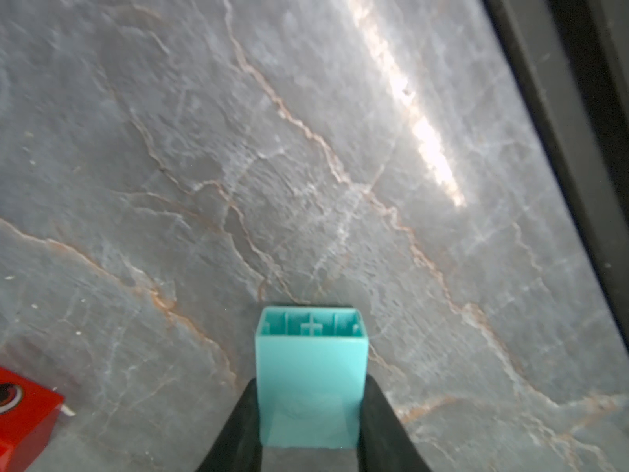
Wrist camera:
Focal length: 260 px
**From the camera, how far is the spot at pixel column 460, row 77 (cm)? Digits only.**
7.1

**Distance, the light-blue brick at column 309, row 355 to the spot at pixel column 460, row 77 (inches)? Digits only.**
3.3

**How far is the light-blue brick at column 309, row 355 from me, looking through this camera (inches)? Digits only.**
3.0

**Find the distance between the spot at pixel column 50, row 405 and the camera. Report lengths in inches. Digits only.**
3.8

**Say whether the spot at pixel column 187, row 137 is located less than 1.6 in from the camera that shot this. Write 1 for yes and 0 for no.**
0

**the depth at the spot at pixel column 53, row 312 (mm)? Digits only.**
90

